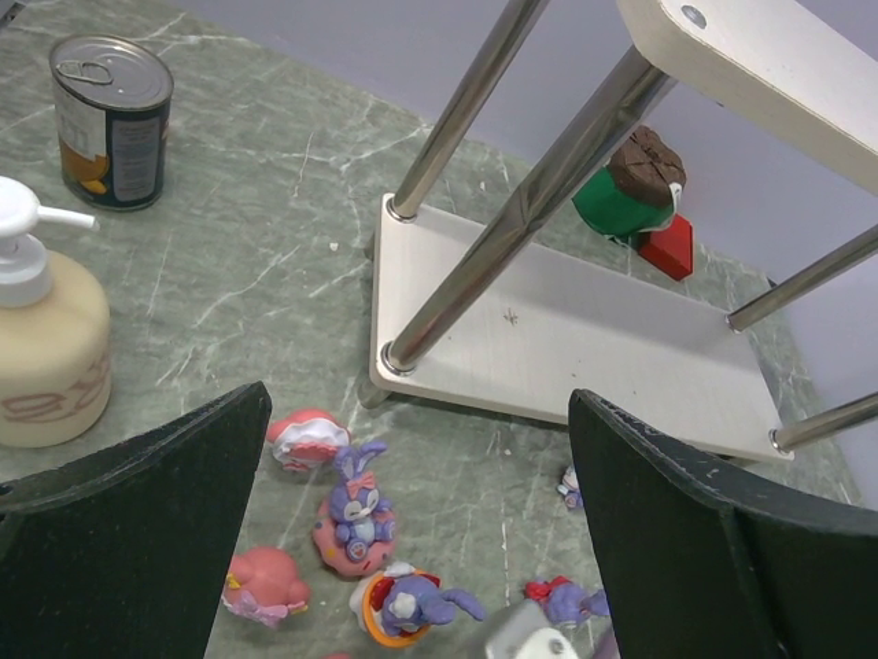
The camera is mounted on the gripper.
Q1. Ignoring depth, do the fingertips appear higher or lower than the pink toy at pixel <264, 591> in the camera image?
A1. In the camera image, the fingertips appear higher than the pink toy at pixel <264, 591>.

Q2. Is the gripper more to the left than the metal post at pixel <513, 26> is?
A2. Yes

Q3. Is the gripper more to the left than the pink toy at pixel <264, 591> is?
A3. No

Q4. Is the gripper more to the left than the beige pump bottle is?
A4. No

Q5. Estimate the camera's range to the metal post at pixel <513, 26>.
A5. The estimated depth of the metal post at pixel <513, 26> from the camera is 35.5 centimeters.

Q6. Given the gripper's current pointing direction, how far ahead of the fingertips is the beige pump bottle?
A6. The forward distance from the fingertips along the gripper's pointing direction to the beige pump bottle is 9.2 centimeters.

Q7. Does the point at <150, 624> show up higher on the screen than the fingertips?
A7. No.

